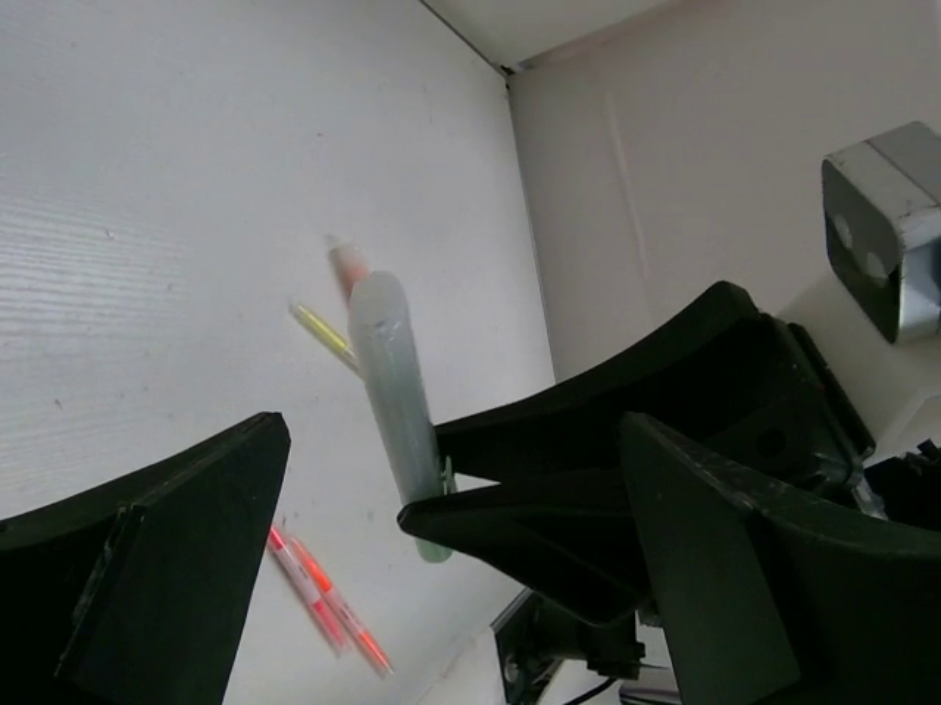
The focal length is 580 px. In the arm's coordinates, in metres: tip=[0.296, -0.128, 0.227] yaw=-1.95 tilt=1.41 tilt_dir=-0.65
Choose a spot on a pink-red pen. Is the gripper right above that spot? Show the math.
Pink-red pen: at (285, 554)
Spot straight below the gripper: (412, 429)
Offset right in the image ≈ 0.151 m, after correcting for the viewing angle (in raw pixels, the point is left of the landing spot)
Offset up in the image ≈ -0.023 m
Image right, in the arm's axes = (cos(yaw), sin(yaw)) = (cos(-1.95), sin(-1.95)) = (-0.370, -0.929)
Image up, in the arm's axes = (-sin(yaw), cos(yaw)) = (0.929, -0.370)
Move = offset right × image right + offset up × image up = 0.151 × (-0.370, -0.929) + (-0.023) × (0.929, -0.370) = (-0.077, -0.132) m
Target = tip + move = (0.296, -0.128) + (-0.077, -0.132) = (0.219, -0.260) m
Length of the move = √((-0.077)² + (-0.132)²) = 0.153 m
Lined up (within 0.02 m)? 0.153 ≥ 0.02, so no
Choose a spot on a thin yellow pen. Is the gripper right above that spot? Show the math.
Thin yellow pen: at (309, 319)
Spot straight below the gripper: (412, 429)
Offset right in the image ≈ 0.150 m, after correcting for the viewing angle (in raw pixels, the point is left of the landing spot)
Offset up in the image ≈ 0.143 m
Image right, in the arm's axes = (cos(yaw), sin(yaw)) = (cos(-1.95), sin(-1.95)) = (-0.370, -0.929)
Image up, in the arm's axes = (-sin(yaw), cos(yaw)) = (0.929, -0.370)
Move = offset right × image right + offset up × image up = 0.150 × (-0.370, -0.929) + 0.143 × (0.929, -0.370) = (0.077, -0.192) m
Target = tip + move = (0.296, -0.128) + (0.077, -0.192) = (0.373, -0.320) m
Length of the move = √(0.077² + (-0.192)²) = 0.207 m
Lined up (within 0.02 m)? 0.207 ≥ 0.02, so no
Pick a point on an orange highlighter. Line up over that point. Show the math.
Orange highlighter: at (360, 635)
Spot straight below the gripper: (412, 429)
Offset right in the image ≈ 0.238 m, after correcting for the viewing angle (in raw pixels, the point is left of the landing spot)
Offset up in the image ≈ -0.076 m
Image right, in the arm's axes = (cos(yaw), sin(yaw)) = (cos(-1.95), sin(-1.95)) = (-0.370, -0.929)
Image up, in the arm's axes = (-sin(yaw), cos(yaw)) = (0.929, -0.370)
Move = offset right × image right + offset up × image up = 0.238 × (-0.370, -0.929) + (-0.076) × (0.929, -0.370) = (-0.159, -0.193) m
Target = tip + move = (0.296, -0.128) + (-0.159, -0.193) = (0.137, -0.321) m
Length of the move = √((-0.159)² + (-0.193)²) = 0.250 m
Lined up before moving (within 0.02 m)? 0.250 ≥ 0.02, so no
